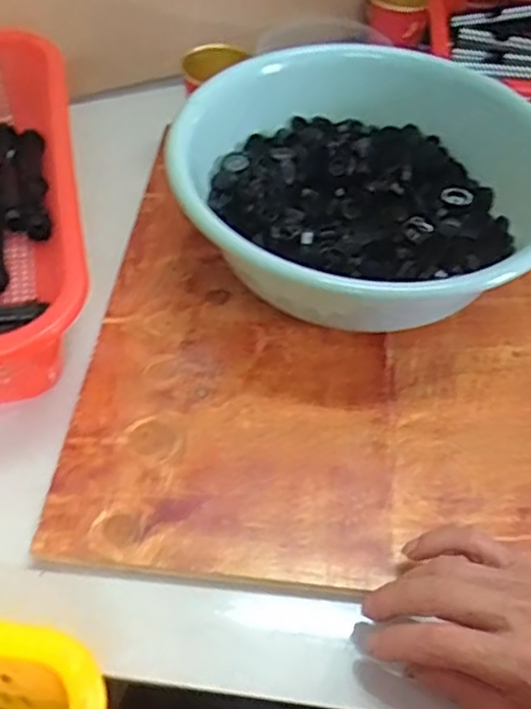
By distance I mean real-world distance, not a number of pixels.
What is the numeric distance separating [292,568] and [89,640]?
127 millimetres

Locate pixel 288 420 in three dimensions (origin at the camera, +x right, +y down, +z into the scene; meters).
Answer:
(0.016, 0.047, 0.486)

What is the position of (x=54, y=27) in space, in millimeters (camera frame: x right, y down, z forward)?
(-220, -340, 720)

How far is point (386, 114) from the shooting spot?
63.9 cm

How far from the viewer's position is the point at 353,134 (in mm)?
621

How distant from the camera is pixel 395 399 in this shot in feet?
1.637

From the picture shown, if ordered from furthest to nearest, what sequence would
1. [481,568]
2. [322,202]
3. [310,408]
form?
[322,202]
[310,408]
[481,568]

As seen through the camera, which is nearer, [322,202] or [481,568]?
[481,568]

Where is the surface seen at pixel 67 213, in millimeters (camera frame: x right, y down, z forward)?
(-138, -98, 479)

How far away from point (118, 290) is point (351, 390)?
204 millimetres

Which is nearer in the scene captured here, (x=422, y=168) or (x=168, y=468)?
(x=168, y=468)

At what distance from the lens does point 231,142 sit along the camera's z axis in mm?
606

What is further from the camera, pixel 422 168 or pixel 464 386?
pixel 422 168

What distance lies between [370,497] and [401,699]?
0.120m

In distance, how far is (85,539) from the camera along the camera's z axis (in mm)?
424

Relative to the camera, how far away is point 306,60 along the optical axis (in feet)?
1.978

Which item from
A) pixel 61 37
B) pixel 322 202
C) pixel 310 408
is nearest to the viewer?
pixel 310 408

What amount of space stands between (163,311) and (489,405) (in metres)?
0.256

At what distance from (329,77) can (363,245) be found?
16.6 centimetres

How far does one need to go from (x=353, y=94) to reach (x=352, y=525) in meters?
0.400

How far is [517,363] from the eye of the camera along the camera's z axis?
0.525m

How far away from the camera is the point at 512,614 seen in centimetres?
35.0

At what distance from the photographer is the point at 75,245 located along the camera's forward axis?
1.542 ft
